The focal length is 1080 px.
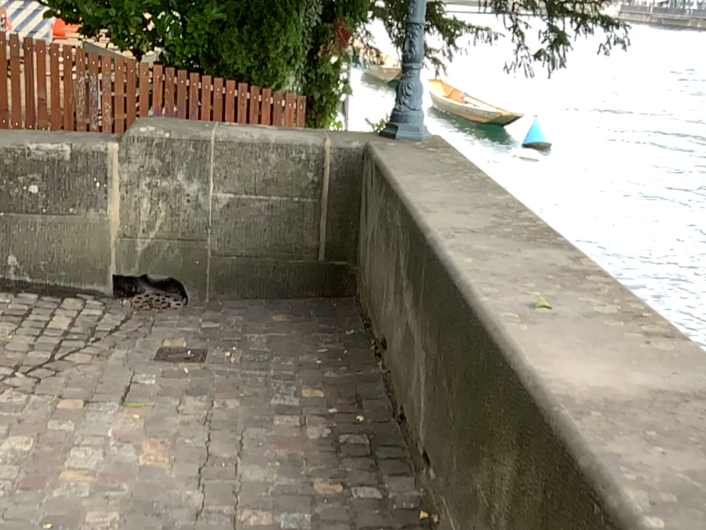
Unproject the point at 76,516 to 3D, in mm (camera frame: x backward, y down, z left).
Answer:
(-2861, 675, 742)

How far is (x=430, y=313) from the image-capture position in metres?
3.20

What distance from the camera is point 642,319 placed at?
2.54 metres

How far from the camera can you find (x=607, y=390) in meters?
2.03

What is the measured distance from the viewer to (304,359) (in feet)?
14.5

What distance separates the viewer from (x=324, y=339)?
4.72 meters

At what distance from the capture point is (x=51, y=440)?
335 cm

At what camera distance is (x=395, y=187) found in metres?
4.15

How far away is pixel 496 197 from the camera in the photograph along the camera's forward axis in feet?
12.9

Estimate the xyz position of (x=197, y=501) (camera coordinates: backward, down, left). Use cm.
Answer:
(-301, 66, 44)

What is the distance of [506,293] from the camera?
2.64 meters
